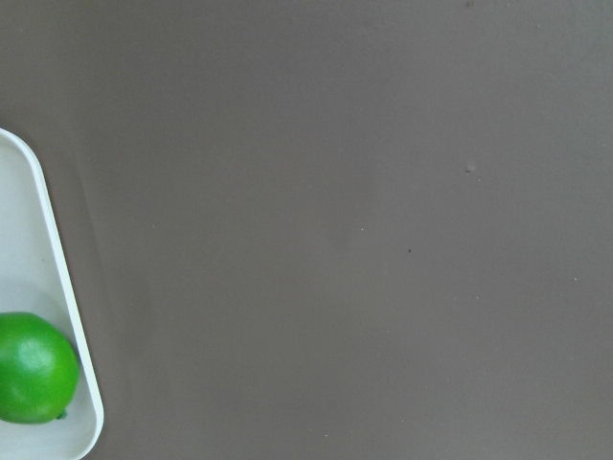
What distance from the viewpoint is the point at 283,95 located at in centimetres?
26.4

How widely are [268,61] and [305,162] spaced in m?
0.063

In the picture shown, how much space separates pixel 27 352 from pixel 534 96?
0.327 metres

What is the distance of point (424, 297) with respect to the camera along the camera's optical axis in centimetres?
27.7

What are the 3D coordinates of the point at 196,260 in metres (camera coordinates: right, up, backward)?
(-0.070, -0.020, -0.281)

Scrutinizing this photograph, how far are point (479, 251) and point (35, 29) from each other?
0.301 metres

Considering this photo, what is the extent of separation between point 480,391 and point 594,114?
0.182 m

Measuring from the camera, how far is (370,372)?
0.286 meters

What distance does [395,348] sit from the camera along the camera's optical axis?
0.927ft

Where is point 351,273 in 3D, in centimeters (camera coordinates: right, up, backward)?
(2.7, -2.8, -27.7)

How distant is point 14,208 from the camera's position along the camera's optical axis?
0.280 metres

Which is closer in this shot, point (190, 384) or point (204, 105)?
point (204, 105)

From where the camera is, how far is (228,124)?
0.879 ft

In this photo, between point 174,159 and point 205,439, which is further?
point 205,439

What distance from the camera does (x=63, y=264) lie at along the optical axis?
28.0 centimetres

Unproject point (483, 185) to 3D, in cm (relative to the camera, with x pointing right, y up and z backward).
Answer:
(10.5, 2.6, -26.6)

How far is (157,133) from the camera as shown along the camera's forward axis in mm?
271

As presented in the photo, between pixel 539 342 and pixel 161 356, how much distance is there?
24.2 cm

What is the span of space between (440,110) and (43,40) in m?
0.241

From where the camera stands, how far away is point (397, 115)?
263 mm
